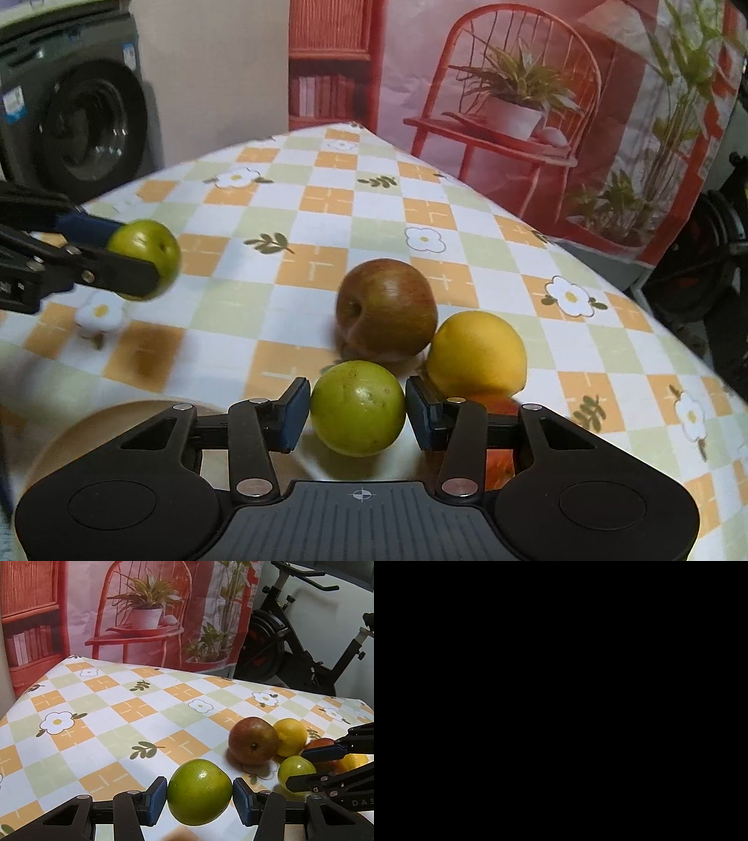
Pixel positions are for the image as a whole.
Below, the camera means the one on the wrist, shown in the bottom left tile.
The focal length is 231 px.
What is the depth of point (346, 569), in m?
1.036
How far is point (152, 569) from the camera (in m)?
0.676
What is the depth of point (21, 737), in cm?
25.5
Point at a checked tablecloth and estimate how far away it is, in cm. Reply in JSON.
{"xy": [117, 717], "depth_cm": 33.3}
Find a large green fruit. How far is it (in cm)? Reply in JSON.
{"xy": [200, 785], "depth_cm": 13.7}
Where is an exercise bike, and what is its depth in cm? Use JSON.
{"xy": [299, 665], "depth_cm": 122.6}
